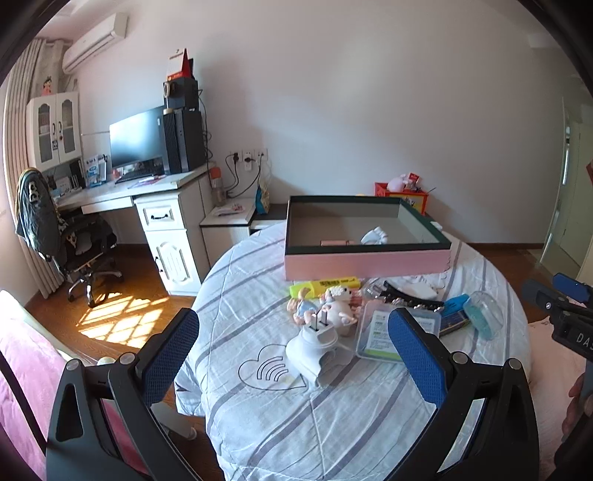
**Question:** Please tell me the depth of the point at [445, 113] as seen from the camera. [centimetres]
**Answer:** 116.5cm

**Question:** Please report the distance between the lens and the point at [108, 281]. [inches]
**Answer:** 55.2in

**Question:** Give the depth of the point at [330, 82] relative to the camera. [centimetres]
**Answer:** 115.8cm

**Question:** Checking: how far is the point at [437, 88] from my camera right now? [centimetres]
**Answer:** 108.2cm

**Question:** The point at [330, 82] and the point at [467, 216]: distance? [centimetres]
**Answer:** 152.6cm

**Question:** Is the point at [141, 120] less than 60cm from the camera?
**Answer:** Nope

